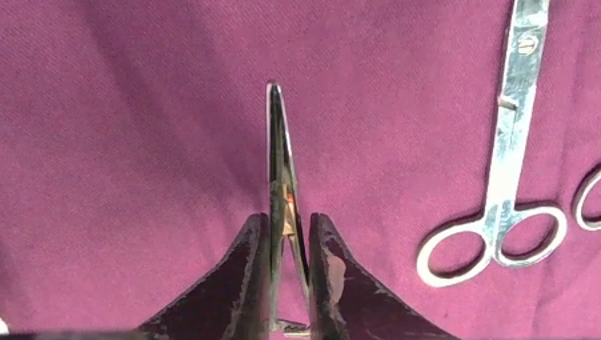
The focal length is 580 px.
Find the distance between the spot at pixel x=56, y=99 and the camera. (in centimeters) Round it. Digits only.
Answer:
13
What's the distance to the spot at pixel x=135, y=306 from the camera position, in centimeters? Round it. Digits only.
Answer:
17
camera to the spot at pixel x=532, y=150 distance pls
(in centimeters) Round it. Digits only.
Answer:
17
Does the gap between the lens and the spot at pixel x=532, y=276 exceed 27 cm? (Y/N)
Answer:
N
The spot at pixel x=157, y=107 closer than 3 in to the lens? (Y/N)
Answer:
N
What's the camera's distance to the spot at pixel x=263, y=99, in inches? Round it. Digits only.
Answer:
5
